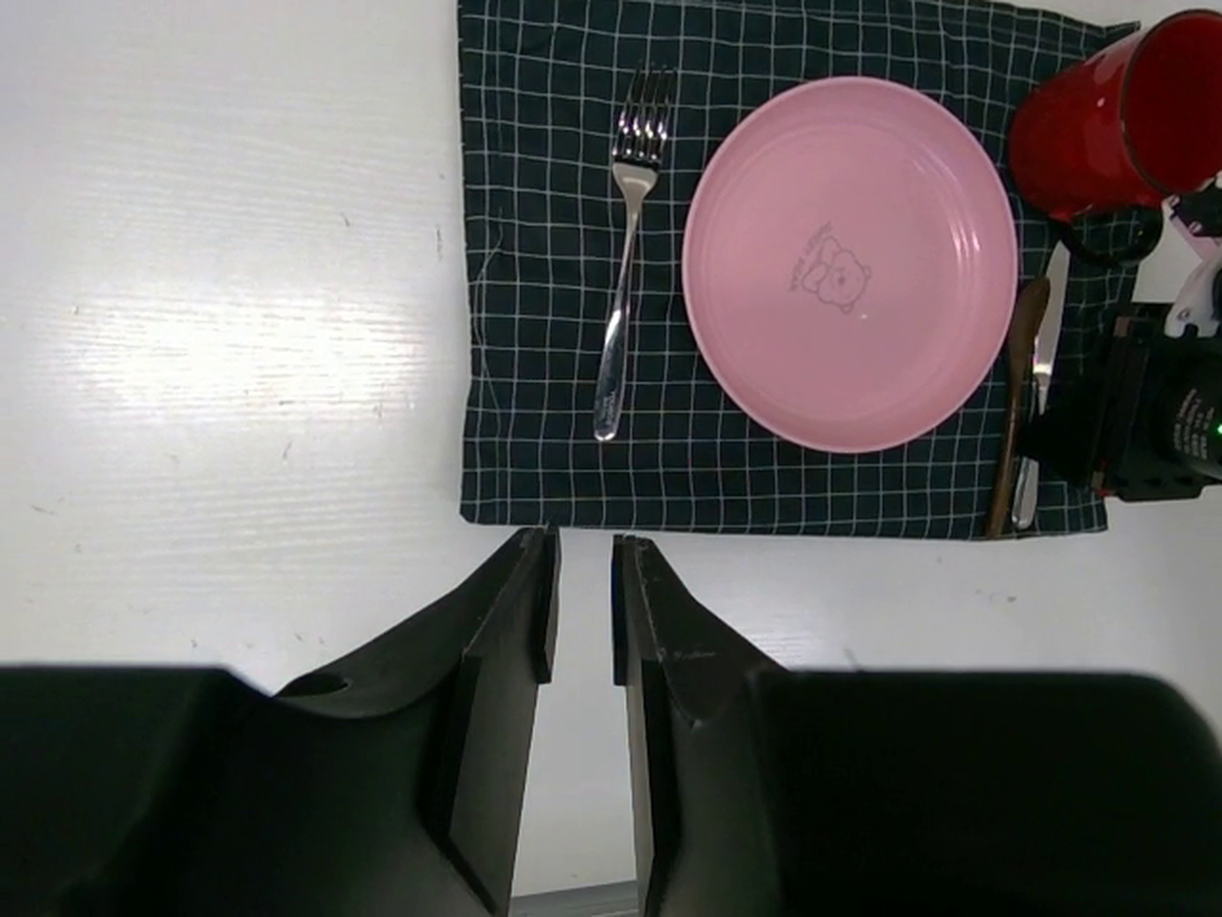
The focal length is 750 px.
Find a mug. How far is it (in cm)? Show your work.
Location: (1121, 132)
Edge pixels: (1095, 56), (1170, 196)
Span in pixels = √((1170 − 1095)² + (196 − 56)²) = 159 px
Actual span ≈ 8.2 cm
Distance from the camera = focal length × actual span ÷ span in pixels = 750 × 8.2 ÷ 159 = 38.7 cm
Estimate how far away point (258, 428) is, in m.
0.377
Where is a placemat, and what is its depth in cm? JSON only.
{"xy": [694, 467], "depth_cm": 42.6}
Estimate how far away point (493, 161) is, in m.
0.378
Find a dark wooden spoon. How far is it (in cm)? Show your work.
Location: (1033, 300)
Edge pixels: (987, 538), (1034, 280)
Span in pixels = √((1034 − 987)² + (538 − 280)²) = 262 px
Actual span ≈ 15.9 cm
Distance from the camera = focal length × actual span ÷ span in pixels = 750 × 15.9 ÷ 262 = 45.5 cm
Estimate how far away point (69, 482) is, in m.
0.361
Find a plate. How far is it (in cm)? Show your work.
Location: (850, 249)
Edge pixels: (849, 79), (849, 451)
Span in pixels = 451 − 79 = 372 px
Actual span ≈ 19.8 cm
Distance from the camera = focal length × actual span ÷ span in pixels = 750 × 19.8 ÷ 372 = 39.9 cm
